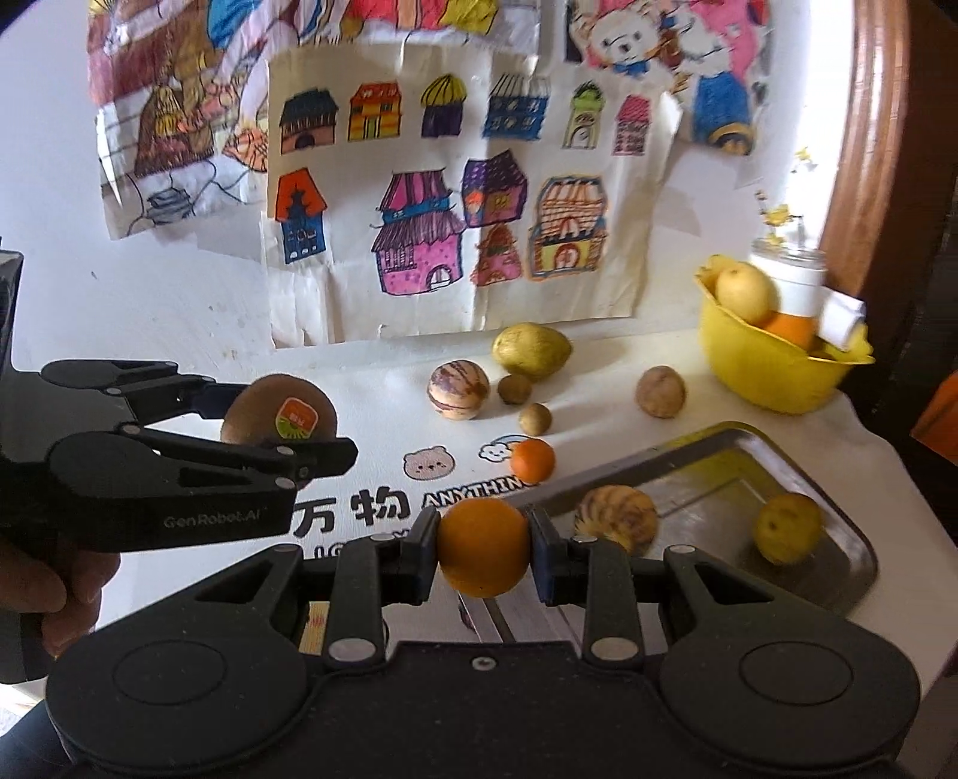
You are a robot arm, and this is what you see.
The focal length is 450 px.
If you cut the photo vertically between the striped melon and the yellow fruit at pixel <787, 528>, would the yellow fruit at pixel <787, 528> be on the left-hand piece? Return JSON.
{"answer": "no"}

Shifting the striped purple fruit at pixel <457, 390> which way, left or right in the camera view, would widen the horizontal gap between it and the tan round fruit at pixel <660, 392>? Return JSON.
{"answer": "left"}

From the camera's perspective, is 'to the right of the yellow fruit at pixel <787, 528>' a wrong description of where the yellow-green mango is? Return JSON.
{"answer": "yes"}

